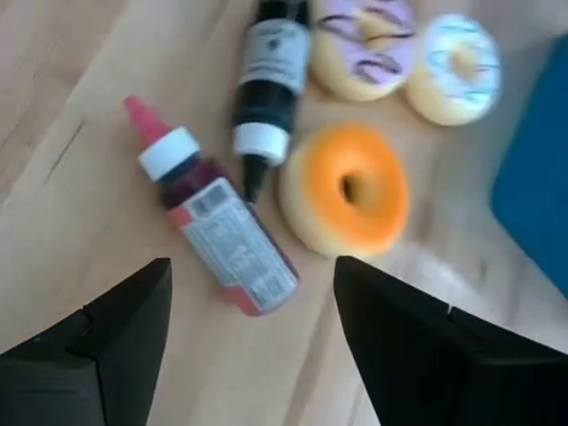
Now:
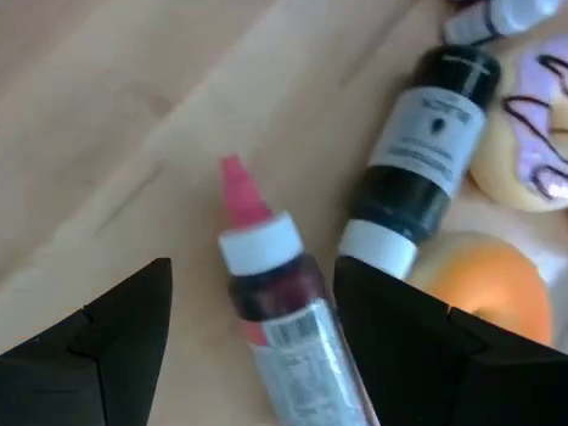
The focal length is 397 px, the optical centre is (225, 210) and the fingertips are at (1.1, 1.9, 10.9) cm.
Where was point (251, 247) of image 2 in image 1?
[160, 153]
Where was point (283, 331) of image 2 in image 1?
[201, 204]
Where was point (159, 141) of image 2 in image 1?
[77, 101]
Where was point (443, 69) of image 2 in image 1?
[268, 7]
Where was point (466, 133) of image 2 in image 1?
[296, 45]
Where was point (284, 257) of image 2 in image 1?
[186, 154]
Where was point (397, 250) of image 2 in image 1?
[273, 137]
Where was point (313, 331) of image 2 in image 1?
[221, 199]
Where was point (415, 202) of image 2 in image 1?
[275, 100]
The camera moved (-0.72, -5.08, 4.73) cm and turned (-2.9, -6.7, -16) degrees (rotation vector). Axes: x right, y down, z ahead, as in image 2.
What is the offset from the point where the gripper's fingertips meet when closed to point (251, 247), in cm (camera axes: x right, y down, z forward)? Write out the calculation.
Match in image 1: (160, 153)
Lens distortion: small
Without the rotation = (160, 153) rotated by (2.9, 6.7, 16) degrees = (227, 124)
Shift in y = 124 - 247 = -123 px
Pixels from centre = 124 - 210 = -86 px
Depth = (focal length × move down - pixels from centre × move ahead) / shift = (397 × (-5.08) - (-86) × 4.73) / (-123) = (-2016.76 - (-406.78)) / (-123) = -1609.98 / (-123) = 13.1 cm
Right of the camera = (x - centre x) × depth / focal length = (251 - 225) × 13.1 / 397 = 0.9 cm
Down from the camera = (y - centre y) × depth / focal length = (247 - 210) × 13.1 / 397 = 1.2 cm
Offset = (right, down, depth) - fingertips = (0.9, 1.2, 13.1) - (1.1, 1.9, 10.9) = (-0.2, -0.7, 2.2) cm
Between the fingers? no
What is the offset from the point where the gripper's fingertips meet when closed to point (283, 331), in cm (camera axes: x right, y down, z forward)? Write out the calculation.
Match in image 1: (201, 204)
Lens distortion: small
Without the rotation = (201, 204) rotated by (2.9, 6.7, 16) degrees = (252, 184)
Shift in y = 184 - 331 = -147 px
Pixels from centre = 184 - 210 = -26 px
Depth = (focal length × move down - pixels from centre × move ahead) / shift = (397 × (-5.08) - (-26) × 4.73) / (-147) = (-2016.76 - (-122.98)) / (-147) = -1893.78 / (-147) = 12.9 cm
Right of the camera = (x - centre x) × depth / focal length = (283 - 225) × 12.9 / 397 = 1.9 cm
Down from the camera = (y - centre y) × depth / focal length = (331 - 210) × 12.9 / 397 = 3.9 cm
Offset = (right, down, depth) - fingertips = (1.9, 3.9, 12.9) - (1.1, 1.9, 10.9) = (0.8, 2.0, 2.0) cm
Between the fingers? no
